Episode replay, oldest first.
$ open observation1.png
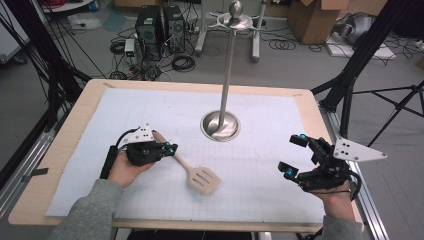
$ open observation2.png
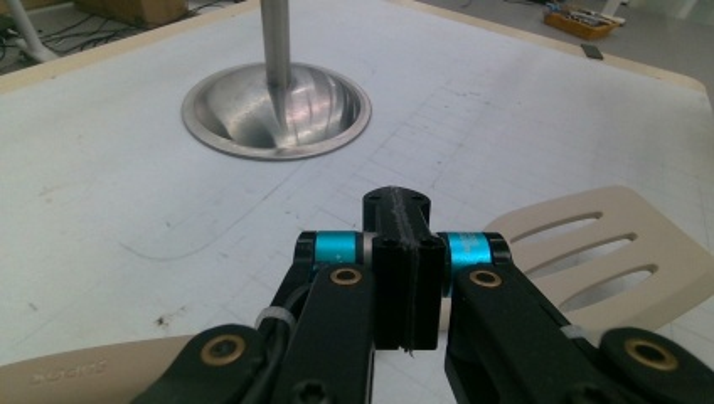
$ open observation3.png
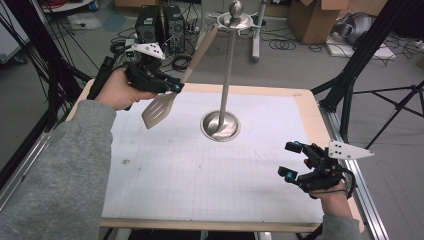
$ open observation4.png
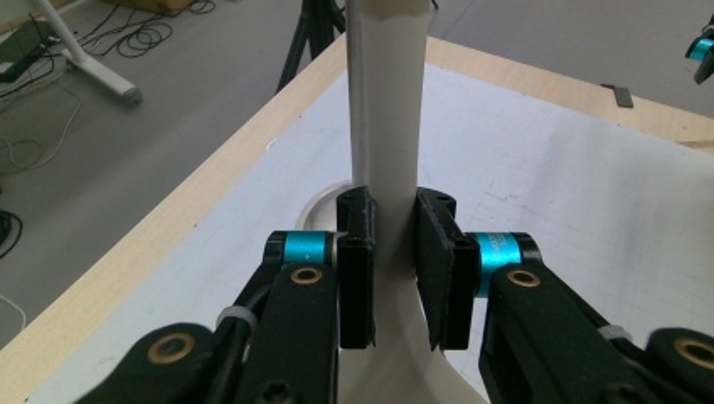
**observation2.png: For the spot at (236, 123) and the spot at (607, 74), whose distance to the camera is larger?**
The spot at (607, 74)

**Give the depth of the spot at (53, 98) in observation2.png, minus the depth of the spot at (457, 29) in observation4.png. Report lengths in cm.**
-146.4cm

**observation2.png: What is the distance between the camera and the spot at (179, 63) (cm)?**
~33.3cm

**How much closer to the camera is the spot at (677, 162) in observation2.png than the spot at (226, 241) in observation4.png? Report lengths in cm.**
9.8cm

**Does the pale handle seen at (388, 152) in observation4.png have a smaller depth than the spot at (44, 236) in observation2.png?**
Yes

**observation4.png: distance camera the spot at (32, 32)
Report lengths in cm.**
~168.8cm

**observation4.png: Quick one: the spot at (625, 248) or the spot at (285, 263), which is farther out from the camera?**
The spot at (625, 248)

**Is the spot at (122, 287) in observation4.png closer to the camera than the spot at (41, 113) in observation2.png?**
No

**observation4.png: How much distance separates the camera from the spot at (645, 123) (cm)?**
~50.5cm

